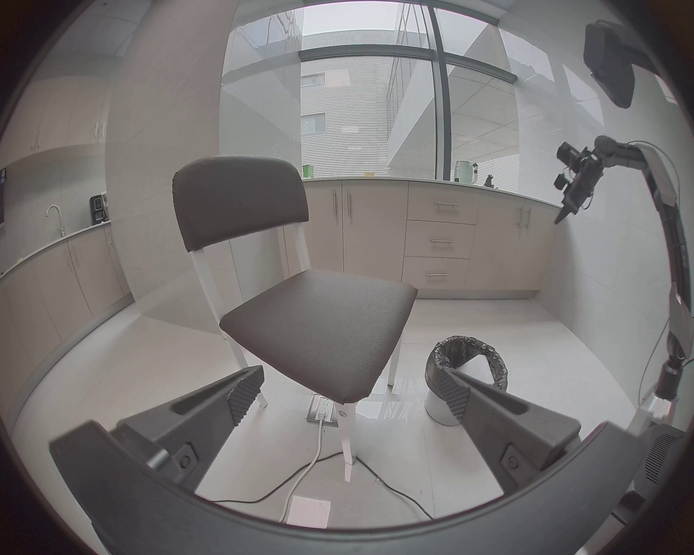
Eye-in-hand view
Compare the depth of pixel (443, 162) and pixel (197, 320). Which is farther?
Answer:
Probably pixel (443, 162).
Compare the depth of pixel (382, 317) and pixel (300, 199). Which is farther?
Answer:
Probably pixel (300, 199).
Compare the depth of pixel (453, 285) and pixel (194, 229). Which is farther?
Answer:
Probably pixel (453, 285).
What's the distance from my viewpoint to pixel (285, 142)? (Unit: millimetres)
Answer:
Roughly 1076 mm.
